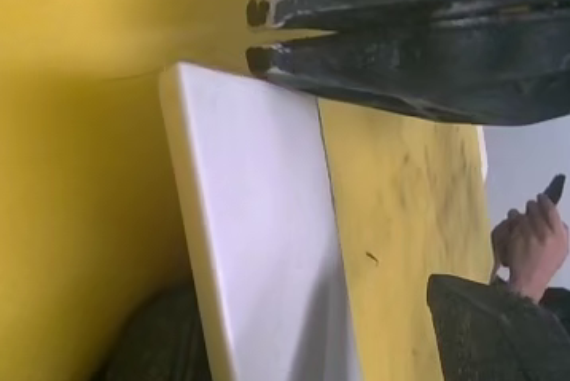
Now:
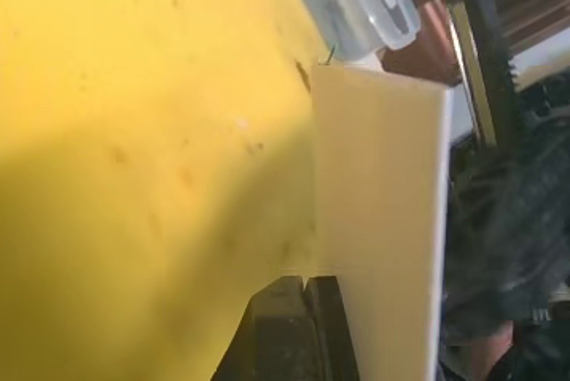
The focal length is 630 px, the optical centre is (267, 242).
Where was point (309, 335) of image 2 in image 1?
on the gripper
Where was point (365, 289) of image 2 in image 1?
moved
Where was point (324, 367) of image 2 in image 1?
on the gripper
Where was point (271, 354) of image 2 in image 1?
on the gripper
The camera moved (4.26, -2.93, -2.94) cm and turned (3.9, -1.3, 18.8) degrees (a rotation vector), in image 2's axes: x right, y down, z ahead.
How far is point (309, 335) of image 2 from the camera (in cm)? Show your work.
Same point in image 1: it moves with the camera, so can't triangulate
Estimated depth ≈ 7.1 cm
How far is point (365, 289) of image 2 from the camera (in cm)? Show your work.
Same point in image 1: it moved, so can't triangulate
Estimated depth ≈ 6.5 cm
